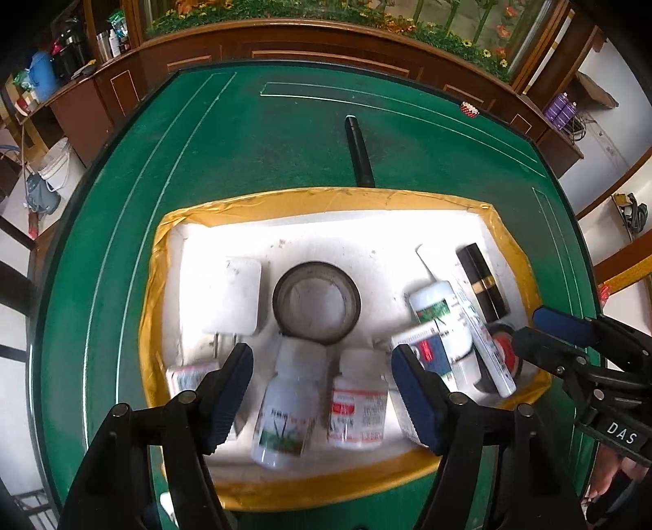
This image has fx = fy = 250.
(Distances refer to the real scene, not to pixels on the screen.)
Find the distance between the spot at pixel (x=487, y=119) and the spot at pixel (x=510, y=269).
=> 40.6 cm
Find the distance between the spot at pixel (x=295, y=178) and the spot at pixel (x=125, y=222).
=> 17.4 cm
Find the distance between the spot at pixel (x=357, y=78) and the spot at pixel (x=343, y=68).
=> 3.6 cm
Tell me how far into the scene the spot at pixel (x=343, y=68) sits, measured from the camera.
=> 32.4 cm
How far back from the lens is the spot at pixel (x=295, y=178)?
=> 21.9 cm
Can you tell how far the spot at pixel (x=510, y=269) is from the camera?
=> 18.5 cm
